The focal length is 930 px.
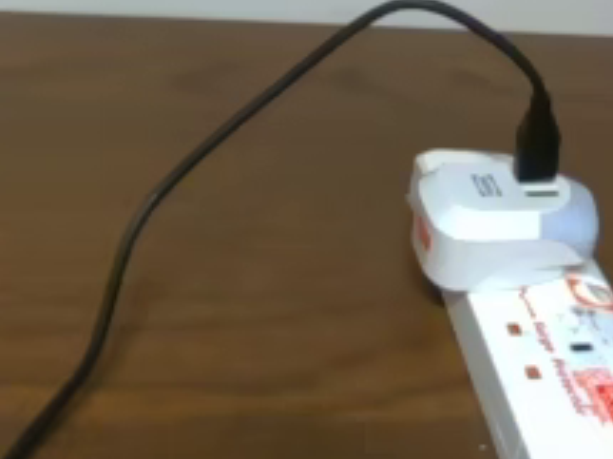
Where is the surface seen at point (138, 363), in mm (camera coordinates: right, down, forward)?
(-61, 48, 348)

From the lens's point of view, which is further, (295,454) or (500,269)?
(500,269)

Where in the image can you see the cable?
[124, 266]

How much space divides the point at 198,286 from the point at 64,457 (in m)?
0.097

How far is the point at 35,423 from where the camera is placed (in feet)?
1.049

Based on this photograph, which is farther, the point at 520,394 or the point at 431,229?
the point at 431,229

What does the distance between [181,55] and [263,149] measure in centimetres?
12.0

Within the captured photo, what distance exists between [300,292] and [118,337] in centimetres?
7.6

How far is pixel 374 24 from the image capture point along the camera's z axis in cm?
63.2

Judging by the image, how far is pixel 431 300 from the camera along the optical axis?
0.388 meters

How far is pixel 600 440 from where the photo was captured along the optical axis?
29.2 cm

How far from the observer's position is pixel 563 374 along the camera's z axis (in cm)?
31.3

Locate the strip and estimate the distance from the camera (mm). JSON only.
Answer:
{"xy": [574, 394], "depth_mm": 306}

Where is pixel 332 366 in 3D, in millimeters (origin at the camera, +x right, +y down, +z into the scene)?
(10, 51, 353)

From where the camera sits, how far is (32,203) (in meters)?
0.430

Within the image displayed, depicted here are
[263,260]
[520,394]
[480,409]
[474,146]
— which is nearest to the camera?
[520,394]

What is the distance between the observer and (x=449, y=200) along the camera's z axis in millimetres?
349

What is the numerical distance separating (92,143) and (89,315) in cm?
13.4

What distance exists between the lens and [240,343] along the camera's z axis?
1.185 ft
